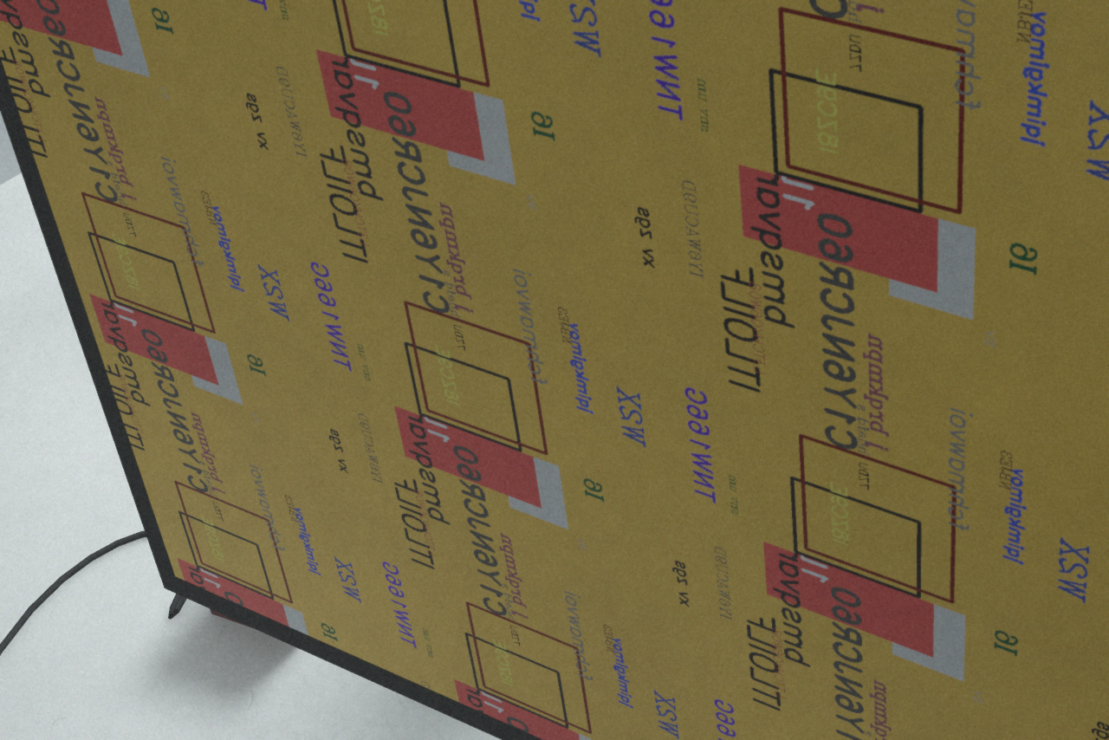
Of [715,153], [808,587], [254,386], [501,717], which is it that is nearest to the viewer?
[715,153]

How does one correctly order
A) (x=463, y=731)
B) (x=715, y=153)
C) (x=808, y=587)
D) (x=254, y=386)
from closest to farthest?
(x=715, y=153) < (x=808, y=587) < (x=254, y=386) < (x=463, y=731)

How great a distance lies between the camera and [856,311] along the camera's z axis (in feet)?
1.489

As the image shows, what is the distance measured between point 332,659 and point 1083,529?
1.015 feet

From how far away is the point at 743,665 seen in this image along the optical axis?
0.561 meters

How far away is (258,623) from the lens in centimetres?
70.6

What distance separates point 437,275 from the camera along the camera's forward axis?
0.530 metres

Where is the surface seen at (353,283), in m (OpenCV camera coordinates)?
(-0.053, -0.023, 0.552)

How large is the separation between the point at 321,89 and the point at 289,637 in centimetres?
24.9

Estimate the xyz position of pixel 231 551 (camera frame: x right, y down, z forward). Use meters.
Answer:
(-0.106, 0.060, 0.683)

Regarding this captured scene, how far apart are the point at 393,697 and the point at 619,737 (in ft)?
0.834

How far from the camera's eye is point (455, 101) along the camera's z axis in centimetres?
48.5

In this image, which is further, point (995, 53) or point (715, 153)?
point (715, 153)

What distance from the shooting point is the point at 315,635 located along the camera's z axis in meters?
0.687

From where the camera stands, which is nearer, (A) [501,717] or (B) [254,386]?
(B) [254,386]

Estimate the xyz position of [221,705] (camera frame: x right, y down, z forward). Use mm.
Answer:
(-139, 140, 864)

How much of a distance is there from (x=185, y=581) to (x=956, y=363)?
353 mm

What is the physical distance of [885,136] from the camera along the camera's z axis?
419 millimetres

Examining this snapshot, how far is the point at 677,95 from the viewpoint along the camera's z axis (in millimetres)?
444

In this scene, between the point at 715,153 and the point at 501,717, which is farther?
the point at 501,717

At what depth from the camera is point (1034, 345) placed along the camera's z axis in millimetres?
431

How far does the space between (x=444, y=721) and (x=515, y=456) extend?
1.020 ft

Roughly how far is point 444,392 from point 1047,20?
0.745ft
